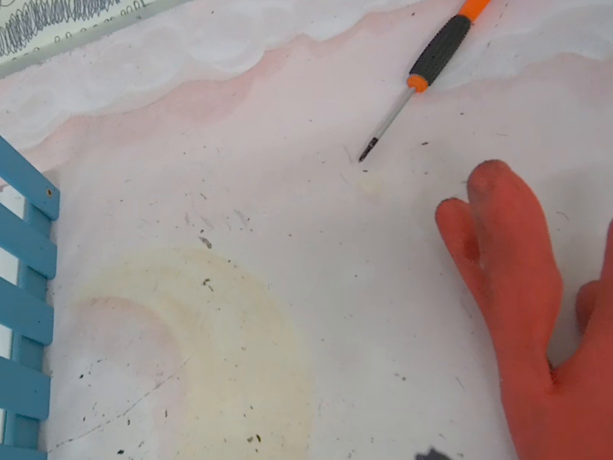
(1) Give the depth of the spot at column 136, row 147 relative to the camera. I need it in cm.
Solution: about 30.9 cm
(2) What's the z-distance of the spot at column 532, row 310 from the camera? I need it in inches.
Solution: about 8.2 in
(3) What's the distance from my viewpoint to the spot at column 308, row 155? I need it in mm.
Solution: about 290 mm
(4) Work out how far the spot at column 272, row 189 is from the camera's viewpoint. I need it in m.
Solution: about 0.283 m
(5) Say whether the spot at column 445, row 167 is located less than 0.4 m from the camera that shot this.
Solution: yes
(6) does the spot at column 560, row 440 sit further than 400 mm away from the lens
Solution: no
